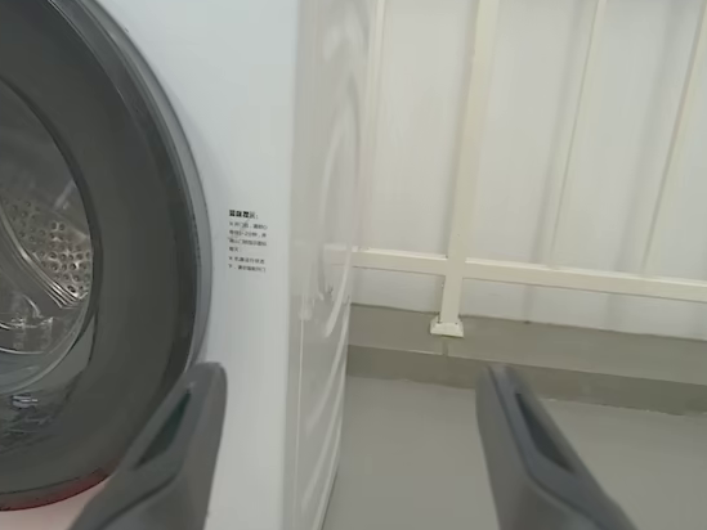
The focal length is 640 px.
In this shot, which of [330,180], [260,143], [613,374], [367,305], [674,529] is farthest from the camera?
[367,305]

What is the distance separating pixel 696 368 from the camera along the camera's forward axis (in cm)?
132.1

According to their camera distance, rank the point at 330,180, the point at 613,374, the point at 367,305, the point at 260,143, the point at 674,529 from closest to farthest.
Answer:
the point at 260,143 < the point at 330,180 < the point at 674,529 < the point at 613,374 < the point at 367,305

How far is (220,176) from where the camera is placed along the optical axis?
0.47 meters

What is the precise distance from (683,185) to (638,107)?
191 millimetres

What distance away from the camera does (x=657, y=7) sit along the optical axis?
1306mm

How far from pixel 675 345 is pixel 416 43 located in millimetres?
875

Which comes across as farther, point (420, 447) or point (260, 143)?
point (420, 447)

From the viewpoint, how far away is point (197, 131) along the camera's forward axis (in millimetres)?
460

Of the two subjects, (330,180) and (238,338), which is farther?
(330,180)

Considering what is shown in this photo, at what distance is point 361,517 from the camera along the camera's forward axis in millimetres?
892

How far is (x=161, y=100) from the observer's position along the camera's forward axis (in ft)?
1.44

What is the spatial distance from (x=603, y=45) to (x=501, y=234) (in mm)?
423

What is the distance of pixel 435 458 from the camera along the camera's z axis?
3.480 feet

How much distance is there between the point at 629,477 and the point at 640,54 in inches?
32.75

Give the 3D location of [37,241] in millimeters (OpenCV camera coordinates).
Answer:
(-269, -20, 535)

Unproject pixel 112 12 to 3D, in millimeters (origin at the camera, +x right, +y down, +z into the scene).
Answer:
(-165, -173, 447)

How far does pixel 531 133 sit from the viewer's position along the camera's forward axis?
1392mm

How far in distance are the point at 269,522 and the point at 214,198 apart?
0.940 ft

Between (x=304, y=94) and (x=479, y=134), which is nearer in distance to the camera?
(x=304, y=94)

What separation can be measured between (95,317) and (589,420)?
3.343ft

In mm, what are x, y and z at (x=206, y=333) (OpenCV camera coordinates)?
(-117, 55, 498)

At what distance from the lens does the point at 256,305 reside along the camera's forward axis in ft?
1.60
